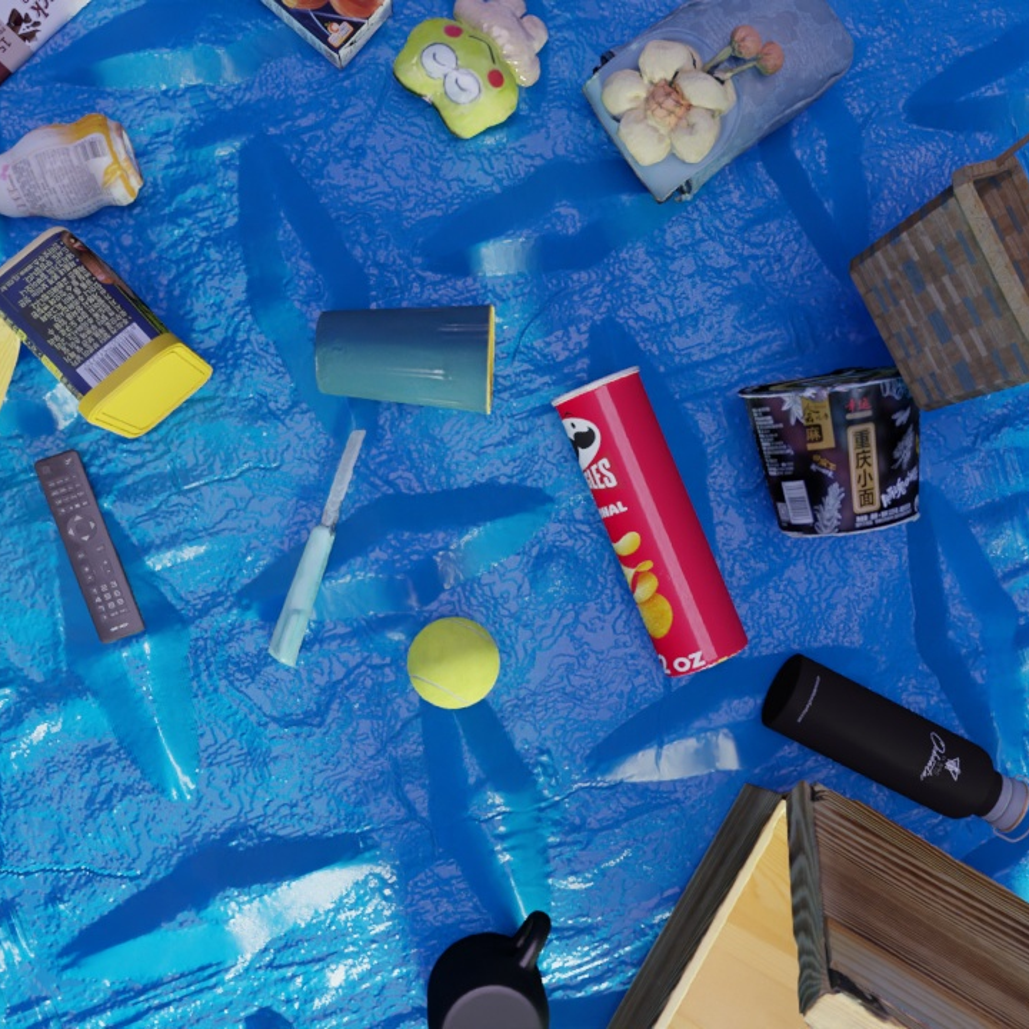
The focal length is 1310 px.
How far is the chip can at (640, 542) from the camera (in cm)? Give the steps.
Edge pixels: (593, 381), (710, 667)
Real size across the line of sight ≈ 22.8 cm
Size in pixels = √((710 − 593)² + (667 − 381)²) = 309 px
Distance from the camera = focal length × real size / size in pixels = 1310 × 22.8 / 309 = 96.7 cm
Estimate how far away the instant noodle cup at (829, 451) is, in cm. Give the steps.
Edge pixels: (748, 414), (920, 415)
Real size across the line of sight ≈ 12.6 cm
Size in pixels = √((920 − 748)² + (415 − 414)²) = 172 px
Distance from the camera = focal length × real size / size in pixels = 1310 × 12.6 / 172 = 96.0 cm
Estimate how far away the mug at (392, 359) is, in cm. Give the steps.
Edge pixels: (314, 359), (493, 359)
Real size across the line of sight ≈ 12.8 cm
Size in pixels = 493 − 314 = 179 px
Distance from the camera = focal length × real size / size in pixels = 1310 × 12.8 / 179 = 93.7 cm
